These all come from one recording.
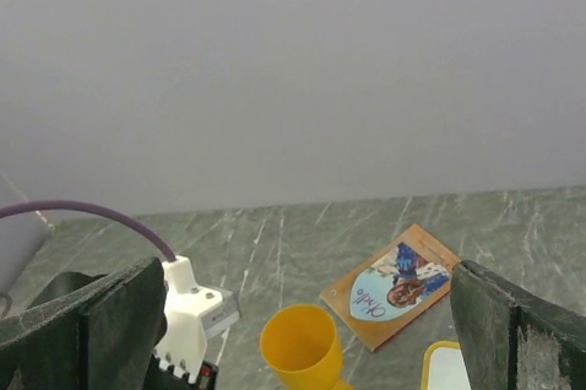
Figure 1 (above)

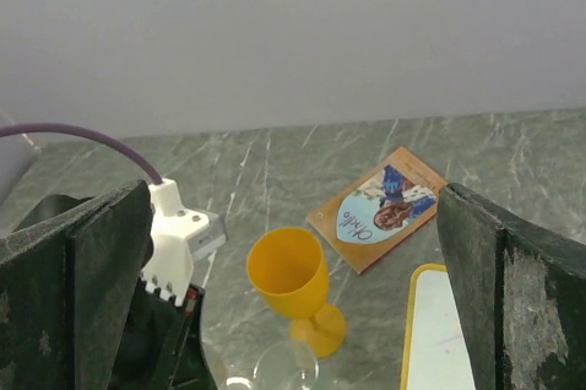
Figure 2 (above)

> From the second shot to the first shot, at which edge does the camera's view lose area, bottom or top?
bottom
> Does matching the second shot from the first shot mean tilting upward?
no
